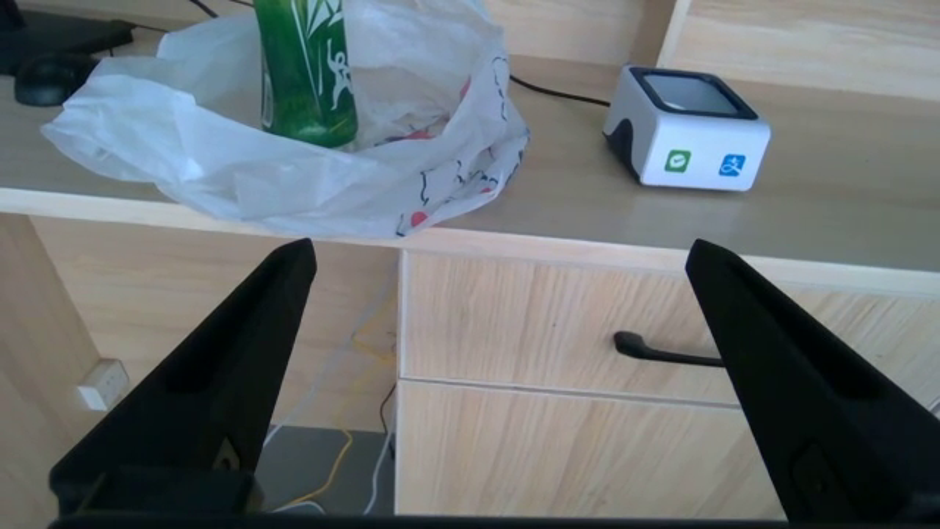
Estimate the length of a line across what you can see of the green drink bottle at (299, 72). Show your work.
Actual size ≈ 5.8 cm
Edge pixels: (263, 75), (348, 70)
Size in pixels = sqrt((348 - 263)^2 + (75 - 70)^2) = 85 px
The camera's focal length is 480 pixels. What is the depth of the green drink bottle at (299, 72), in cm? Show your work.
Depth = focal length * actual size / size in pixels = 480 * 5.8 / 85 = 32.8 cm
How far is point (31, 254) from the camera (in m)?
0.82
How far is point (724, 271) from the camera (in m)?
0.12
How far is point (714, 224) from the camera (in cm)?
34.4
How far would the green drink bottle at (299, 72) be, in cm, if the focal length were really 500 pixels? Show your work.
Depth = focal length * actual size / size in pixels = 500 * 5.8 / 85 = 34.1 cm
